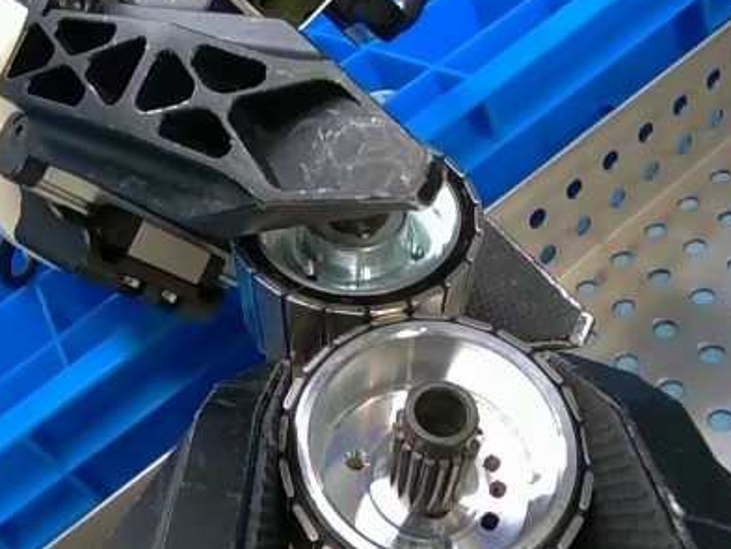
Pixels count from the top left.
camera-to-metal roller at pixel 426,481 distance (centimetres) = 7.9
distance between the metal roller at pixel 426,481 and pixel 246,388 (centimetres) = 2.7
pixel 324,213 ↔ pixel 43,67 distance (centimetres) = 4.9
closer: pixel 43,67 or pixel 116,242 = pixel 43,67
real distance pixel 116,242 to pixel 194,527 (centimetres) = 8.2
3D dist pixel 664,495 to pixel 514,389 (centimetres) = 2.5
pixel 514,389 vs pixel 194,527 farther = pixel 514,389
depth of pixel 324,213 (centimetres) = 8.1
